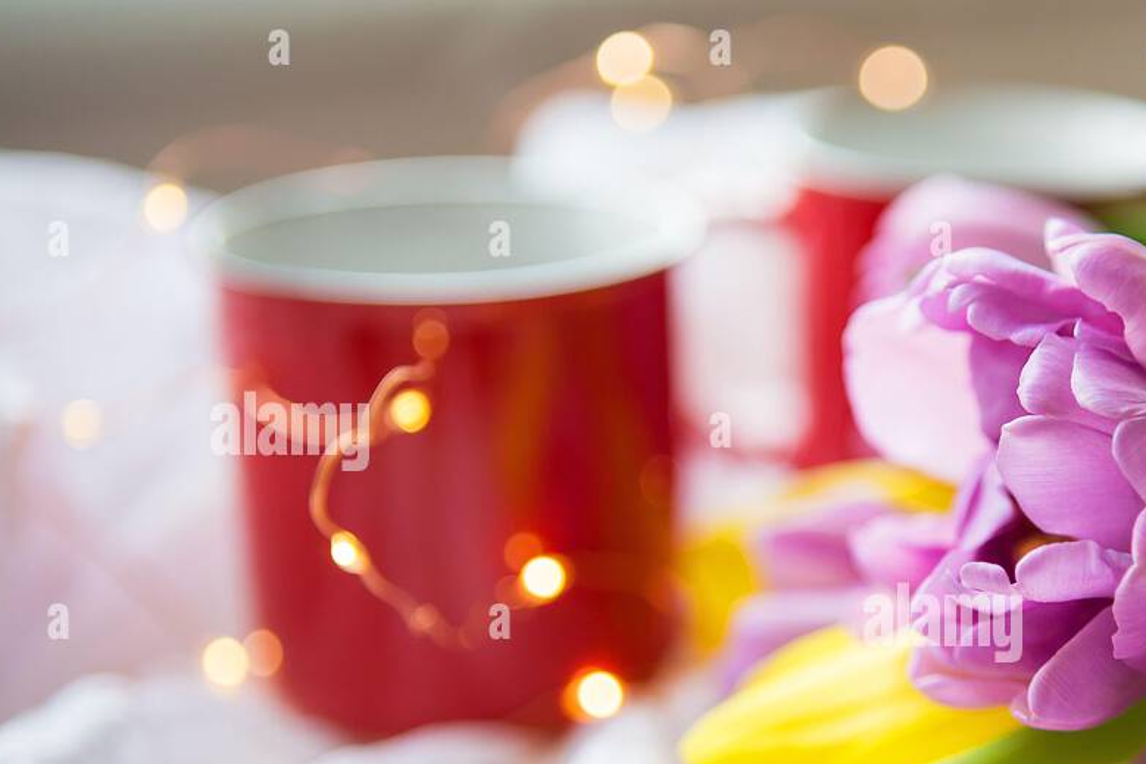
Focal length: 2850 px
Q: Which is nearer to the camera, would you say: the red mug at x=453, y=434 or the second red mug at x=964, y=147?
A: The red mug is nearer.
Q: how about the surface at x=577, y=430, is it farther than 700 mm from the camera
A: Nope.
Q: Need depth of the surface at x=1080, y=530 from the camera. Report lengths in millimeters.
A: Depth: 376 mm.
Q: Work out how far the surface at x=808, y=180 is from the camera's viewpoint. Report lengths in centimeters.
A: Approximately 55.8 cm.
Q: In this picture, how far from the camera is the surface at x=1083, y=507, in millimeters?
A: Its depth is about 375 mm.
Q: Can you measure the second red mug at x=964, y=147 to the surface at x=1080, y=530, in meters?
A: Roughly 0.257 m in a straight line.
